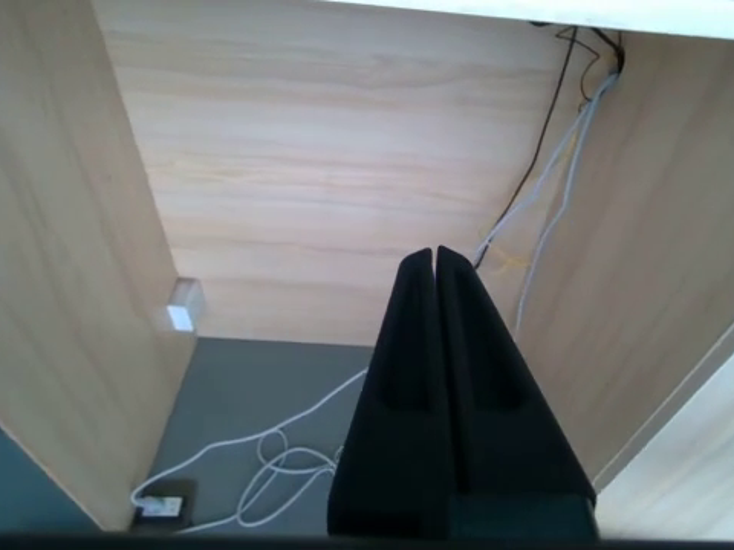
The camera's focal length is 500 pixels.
(1) I'm trying to figure out if the surface at x=217, y=370 or the surface at x=272, y=127 is closer to the camera. Which?
Solution: The surface at x=272, y=127.
(2) Is it the case that the surface at x=280, y=390 is closer to the camera than the surface at x=0, y=211?
Solution: No.
(3) Depth of the surface at x=133, y=367 from the viewer in centimeters? Round it.
Solution: It's 92 cm away.
(4) depth from camera for the surface at x=361, y=277
Use centimeters. Round it.
Solution: Looks like 106 cm.
(5) Between the surface at x=361, y=277 and the surface at x=272, y=127, what's the distance in centimeters? Round it.
Solution: Roughly 35 cm in a straight line.
(6) Camera distance of the surface at x=49, y=232 in centimeters? Round it.
Solution: I'd say 68 cm.
